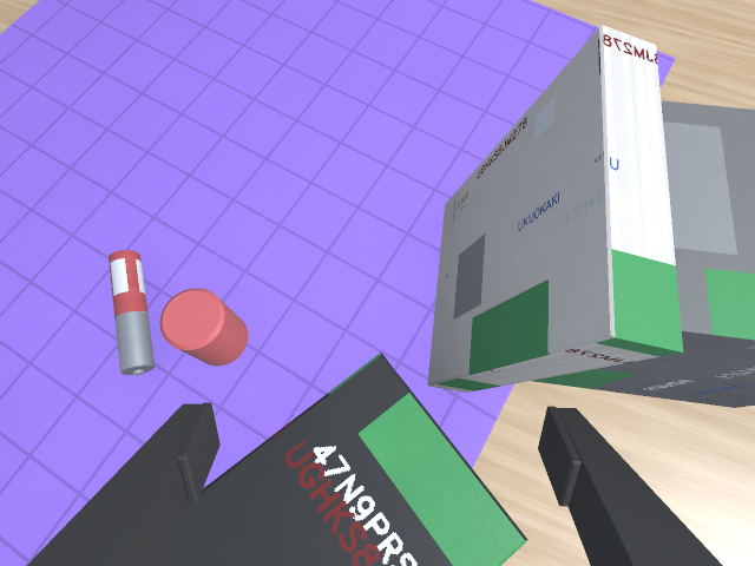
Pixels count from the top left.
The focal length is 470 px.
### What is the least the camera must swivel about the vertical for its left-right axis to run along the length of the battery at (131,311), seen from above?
Approximately 74 degrees.

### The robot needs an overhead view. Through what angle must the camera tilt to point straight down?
Approximately 20 degrees.

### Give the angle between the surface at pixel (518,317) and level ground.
Approximately 74 degrees.

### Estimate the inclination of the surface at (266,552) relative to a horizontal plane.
Approximately 0 degrees.

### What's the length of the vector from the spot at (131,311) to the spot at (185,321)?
Approximately 3 cm.

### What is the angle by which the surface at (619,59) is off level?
Approximately 16 degrees.

